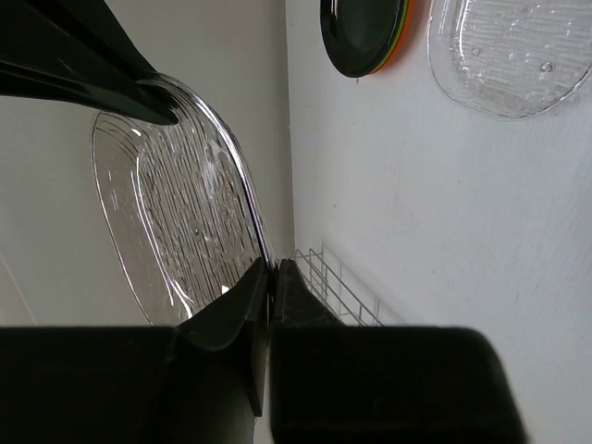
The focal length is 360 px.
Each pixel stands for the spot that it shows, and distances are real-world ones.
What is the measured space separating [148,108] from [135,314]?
712 millimetres

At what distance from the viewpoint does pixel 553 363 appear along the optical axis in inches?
11.97

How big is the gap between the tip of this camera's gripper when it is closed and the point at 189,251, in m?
0.072

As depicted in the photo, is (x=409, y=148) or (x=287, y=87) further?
(x=287, y=87)

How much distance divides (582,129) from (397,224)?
23.4cm

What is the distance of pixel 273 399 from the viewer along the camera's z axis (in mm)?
30

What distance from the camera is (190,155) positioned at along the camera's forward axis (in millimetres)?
175

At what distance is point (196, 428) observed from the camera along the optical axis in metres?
0.047

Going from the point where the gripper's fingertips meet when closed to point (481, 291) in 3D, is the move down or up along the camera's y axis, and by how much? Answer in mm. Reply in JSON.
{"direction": "down", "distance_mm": 49}

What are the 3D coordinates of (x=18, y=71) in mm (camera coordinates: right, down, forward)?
(-103, -58, 136)

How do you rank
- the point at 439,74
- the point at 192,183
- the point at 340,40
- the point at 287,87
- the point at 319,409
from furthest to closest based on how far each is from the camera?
1. the point at 287,87
2. the point at 340,40
3. the point at 439,74
4. the point at 192,183
5. the point at 319,409

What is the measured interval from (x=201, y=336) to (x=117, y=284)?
2.380ft

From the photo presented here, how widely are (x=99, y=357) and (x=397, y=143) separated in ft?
1.402

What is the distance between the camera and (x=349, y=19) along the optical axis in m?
0.412

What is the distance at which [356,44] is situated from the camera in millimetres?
406

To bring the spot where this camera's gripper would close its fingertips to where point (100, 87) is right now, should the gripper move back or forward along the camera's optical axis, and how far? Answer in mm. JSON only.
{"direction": "back", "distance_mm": 19}

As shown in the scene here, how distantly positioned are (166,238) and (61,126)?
18.76 inches

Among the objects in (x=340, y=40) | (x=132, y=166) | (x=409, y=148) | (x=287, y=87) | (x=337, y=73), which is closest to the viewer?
(x=132, y=166)

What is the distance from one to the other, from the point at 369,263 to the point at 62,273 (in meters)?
0.549

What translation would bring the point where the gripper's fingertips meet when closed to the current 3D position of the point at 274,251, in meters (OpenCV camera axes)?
(-0.029, 0.042, 0.687)

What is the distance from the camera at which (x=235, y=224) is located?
16.9 cm

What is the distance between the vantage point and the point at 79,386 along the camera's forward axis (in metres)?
0.030

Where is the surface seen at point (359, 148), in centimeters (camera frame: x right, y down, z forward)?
(9.6, -10.5, 49.5)

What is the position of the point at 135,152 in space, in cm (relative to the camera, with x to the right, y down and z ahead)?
(-8.4, -4.0, 19.8)

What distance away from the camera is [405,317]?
0.492 m

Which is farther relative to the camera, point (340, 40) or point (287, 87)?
point (287, 87)

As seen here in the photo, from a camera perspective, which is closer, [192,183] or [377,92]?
[192,183]
